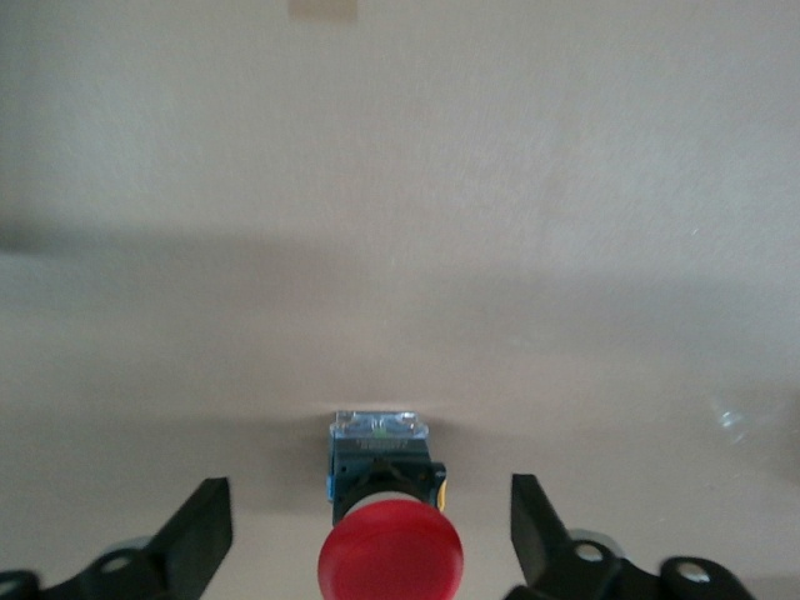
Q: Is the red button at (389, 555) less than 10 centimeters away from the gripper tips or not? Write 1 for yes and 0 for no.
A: 1
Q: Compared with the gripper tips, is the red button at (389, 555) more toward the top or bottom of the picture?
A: bottom
